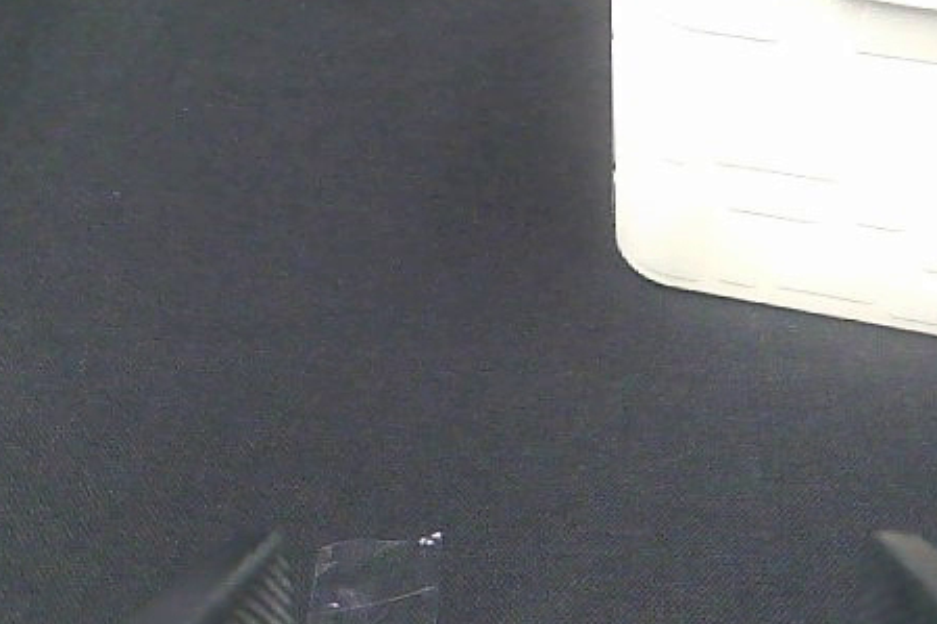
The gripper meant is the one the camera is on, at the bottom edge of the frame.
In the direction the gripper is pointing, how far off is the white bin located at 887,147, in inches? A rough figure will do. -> 10 in
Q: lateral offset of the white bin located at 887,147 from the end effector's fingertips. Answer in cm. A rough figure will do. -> 11 cm right
